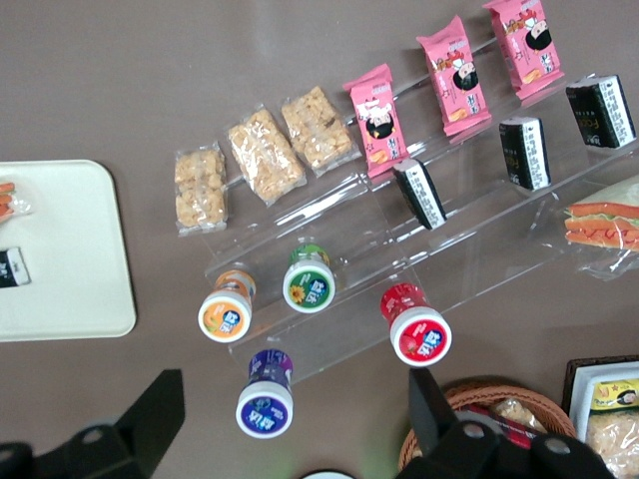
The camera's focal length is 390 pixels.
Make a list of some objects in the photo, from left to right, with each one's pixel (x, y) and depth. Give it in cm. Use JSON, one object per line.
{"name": "white tray", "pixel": [71, 244], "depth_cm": 55.3}
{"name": "packaged rice cracker", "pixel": [200, 176], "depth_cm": 50.1}
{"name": "orange labeled white bottle", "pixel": [225, 315], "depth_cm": 40.8}
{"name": "blue labeled white bottle", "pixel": [265, 407], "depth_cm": 36.7}
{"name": "packaged rice cracker", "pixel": [266, 159], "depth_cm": 49.6}
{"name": "packaged rice cracker", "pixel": [319, 135], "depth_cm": 48.7}
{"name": "pink snack package", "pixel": [371, 95], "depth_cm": 45.3}
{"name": "red labeled white bottle", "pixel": [420, 336], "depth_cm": 35.5}
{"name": "pink snack package", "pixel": [451, 68], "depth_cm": 44.7}
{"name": "clear acrylic display stand", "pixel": [496, 232], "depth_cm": 54.1}
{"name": "pink snack package", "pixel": [520, 27], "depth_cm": 44.3}
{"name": "brown wicker basket", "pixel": [546, 411], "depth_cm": 60.3}
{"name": "wrapped sandwich", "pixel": [609, 217], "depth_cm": 37.1}

